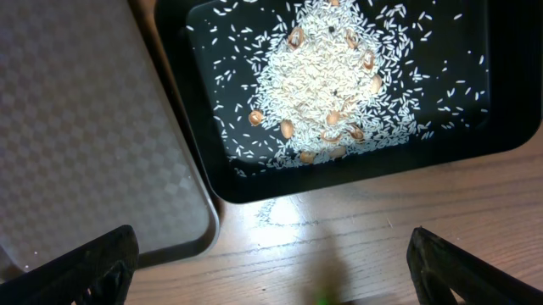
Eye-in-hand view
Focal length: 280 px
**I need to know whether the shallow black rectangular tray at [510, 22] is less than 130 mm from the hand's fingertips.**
no

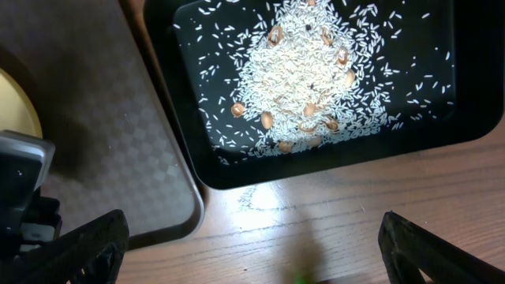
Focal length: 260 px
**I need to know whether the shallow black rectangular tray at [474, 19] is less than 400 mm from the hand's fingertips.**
yes

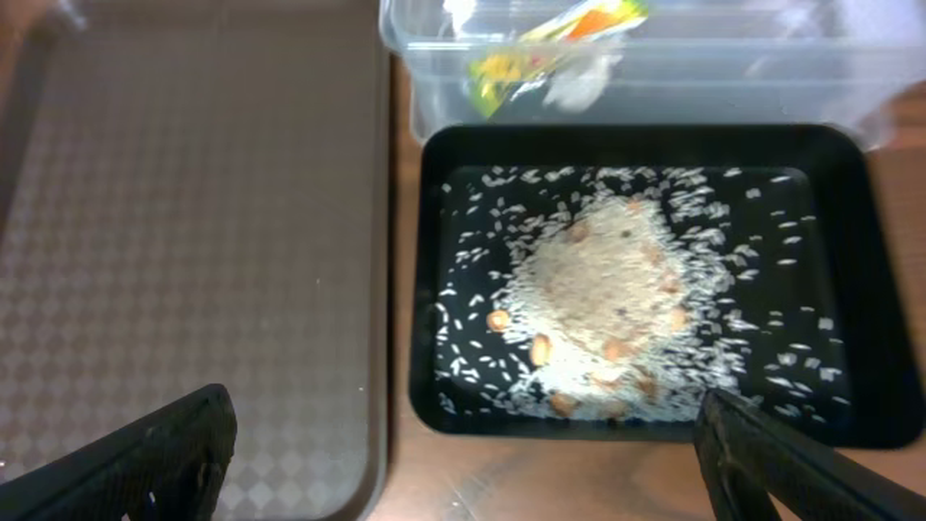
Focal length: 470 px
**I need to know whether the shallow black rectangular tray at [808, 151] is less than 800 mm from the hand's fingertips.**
yes

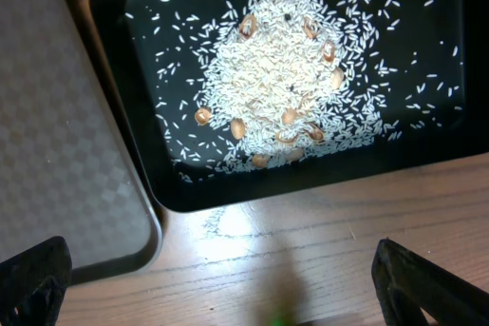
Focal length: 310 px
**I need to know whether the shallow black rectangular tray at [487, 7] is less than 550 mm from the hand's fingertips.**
yes

